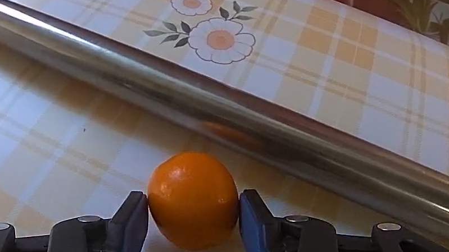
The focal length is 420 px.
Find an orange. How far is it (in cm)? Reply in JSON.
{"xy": [194, 201], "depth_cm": 13.2}
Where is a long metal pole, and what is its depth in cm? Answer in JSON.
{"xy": [434, 204], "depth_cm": 15.9}
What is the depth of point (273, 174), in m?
0.192
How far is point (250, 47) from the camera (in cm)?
24.8
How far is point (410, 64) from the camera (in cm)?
24.7
